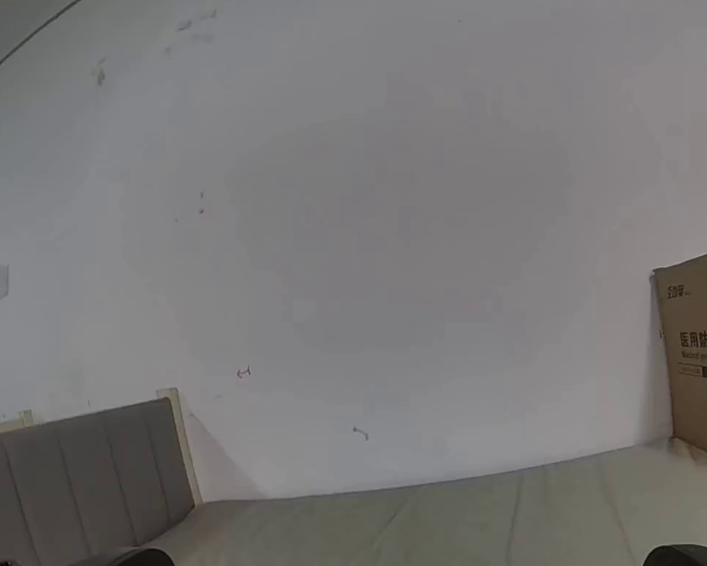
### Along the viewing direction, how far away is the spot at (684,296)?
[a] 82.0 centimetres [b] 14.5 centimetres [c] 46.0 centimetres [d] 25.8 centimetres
a

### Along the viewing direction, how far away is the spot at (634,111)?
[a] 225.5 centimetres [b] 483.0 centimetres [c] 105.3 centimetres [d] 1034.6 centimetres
c

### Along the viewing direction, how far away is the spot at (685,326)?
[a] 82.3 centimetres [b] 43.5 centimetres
a

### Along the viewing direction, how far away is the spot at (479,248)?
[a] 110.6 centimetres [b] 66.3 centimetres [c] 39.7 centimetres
a

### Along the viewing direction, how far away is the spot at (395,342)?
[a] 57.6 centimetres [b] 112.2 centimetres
b

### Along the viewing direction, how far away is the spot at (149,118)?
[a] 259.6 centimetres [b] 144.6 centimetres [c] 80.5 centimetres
b

